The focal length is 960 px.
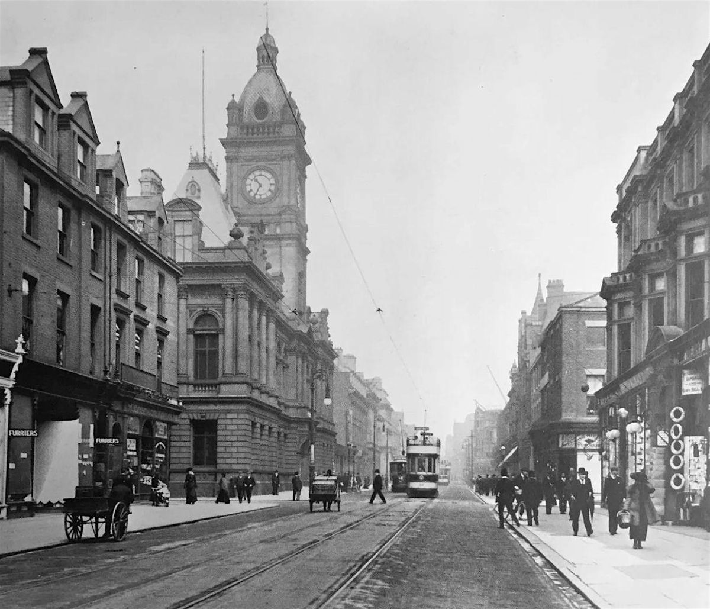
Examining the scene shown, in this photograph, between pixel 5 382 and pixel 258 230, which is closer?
pixel 5 382

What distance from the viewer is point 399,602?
40.4 feet

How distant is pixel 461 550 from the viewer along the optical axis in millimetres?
20516

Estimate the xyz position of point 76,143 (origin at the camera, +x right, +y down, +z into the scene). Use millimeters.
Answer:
(-9708, -5612, 33312)

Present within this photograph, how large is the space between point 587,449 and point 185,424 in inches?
975

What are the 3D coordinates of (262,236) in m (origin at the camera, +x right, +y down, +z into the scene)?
(-6.68, -4.91, 68.88)

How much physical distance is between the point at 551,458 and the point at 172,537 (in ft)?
146

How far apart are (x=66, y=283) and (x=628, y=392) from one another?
858 inches

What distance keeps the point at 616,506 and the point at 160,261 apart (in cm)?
2592

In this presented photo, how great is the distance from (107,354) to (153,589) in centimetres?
2451

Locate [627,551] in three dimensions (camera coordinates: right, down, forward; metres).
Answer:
(5.55, 5.03, 19.47)

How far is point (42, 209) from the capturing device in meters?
30.4

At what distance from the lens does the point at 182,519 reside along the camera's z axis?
29.0 meters

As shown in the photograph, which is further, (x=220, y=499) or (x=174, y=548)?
(x=220, y=499)

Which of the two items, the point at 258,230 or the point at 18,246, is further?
the point at 258,230

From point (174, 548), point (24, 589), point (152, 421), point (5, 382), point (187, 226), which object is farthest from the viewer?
point (187, 226)

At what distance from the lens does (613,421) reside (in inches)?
1694

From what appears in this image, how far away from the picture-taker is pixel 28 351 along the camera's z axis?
28766mm

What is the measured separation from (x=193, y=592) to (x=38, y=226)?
19.9 meters

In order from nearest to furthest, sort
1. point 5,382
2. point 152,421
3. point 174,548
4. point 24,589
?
point 24,589, point 174,548, point 5,382, point 152,421

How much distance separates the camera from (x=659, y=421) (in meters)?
31.4

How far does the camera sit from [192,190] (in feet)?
224

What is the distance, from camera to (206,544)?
68.0 ft
